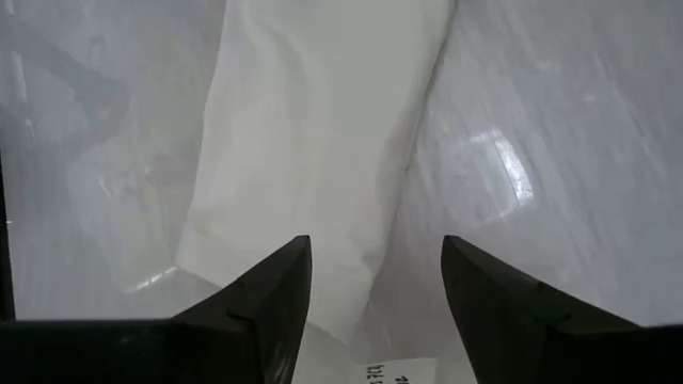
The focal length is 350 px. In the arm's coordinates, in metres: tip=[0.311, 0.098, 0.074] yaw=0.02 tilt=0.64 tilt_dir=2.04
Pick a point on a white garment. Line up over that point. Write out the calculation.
White garment: pixel (326, 63)
Where the gripper would land: (408, 258)
Offset right in the image ≈ -0.042 m
Offset up in the image ≈ 0.112 m
Image right, in the arm's axes = (cos(yaw), sin(yaw)) = (cos(0.02), sin(0.02)) = (1.000, 0.020)
Image up, in the arm's axes = (-sin(yaw), cos(yaw)) = (-0.020, 1.000)
Move = offset right · image right + offset up · image up = -0.042 · (1.000, 0.020) + 0.112 · (-0.020, 1.000) = (-0.044, 0.111) m
New position = tip + move = (0.311, 0.098) + (-0.044, 0.111) = (0.267, 0.209) m
Distance to move = √((-0.044)² + 0.111²) = 0.119 m
Already lined up (within 0.02 m)? 0.119 ≥ 0.02, so no
